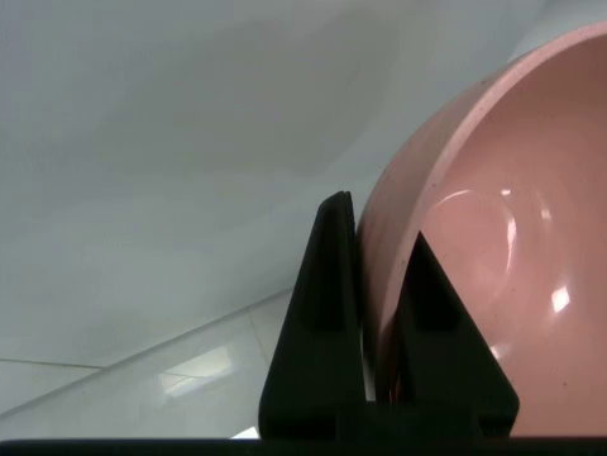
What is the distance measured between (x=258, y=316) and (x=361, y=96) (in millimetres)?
478

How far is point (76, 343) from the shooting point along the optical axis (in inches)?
13.39

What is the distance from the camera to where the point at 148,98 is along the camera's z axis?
15.0 cm

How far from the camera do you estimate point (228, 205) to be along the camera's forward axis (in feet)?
0.822

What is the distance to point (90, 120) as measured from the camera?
5.83 inches

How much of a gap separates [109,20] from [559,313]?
19.6 centimetres

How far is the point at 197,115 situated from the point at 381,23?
0.271ft

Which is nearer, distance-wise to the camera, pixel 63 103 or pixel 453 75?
pixel 63 103

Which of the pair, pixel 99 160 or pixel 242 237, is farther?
pixel 242 237

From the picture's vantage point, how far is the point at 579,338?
16.5 centimetres

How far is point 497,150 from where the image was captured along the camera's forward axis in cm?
15.4

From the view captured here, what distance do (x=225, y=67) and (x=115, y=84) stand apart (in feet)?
0.122

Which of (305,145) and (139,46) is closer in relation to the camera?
(139,46)

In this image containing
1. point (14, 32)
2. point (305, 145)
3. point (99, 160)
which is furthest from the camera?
point (305, 145)

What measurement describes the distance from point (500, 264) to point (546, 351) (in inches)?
1.63

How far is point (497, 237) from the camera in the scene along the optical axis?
17.4cm

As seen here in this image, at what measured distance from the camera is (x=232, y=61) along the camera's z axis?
0.496 ft

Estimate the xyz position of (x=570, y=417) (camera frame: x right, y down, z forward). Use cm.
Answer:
(10.5, 7.5, 15.4)

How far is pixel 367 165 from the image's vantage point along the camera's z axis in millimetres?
294

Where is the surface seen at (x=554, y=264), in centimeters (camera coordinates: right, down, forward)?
(10.9, 1.6, 17.2)

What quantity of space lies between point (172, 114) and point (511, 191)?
0.140 m

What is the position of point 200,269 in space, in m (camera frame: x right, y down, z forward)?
(-0.077, 0.032, 0.322)

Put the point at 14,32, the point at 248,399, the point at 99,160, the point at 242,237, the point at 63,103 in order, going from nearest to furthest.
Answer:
the point at 14,32, the point at 63,103, the point at 99,160, the point at 242,237, the point at 248,399
